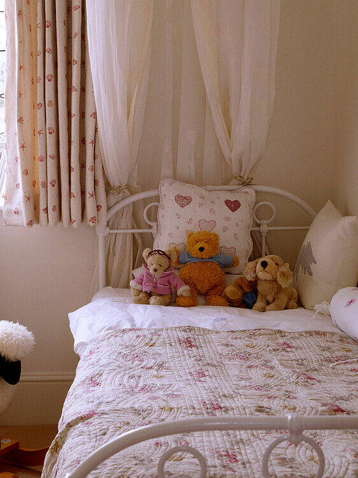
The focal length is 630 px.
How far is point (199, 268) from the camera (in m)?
2.406
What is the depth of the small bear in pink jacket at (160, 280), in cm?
235.7
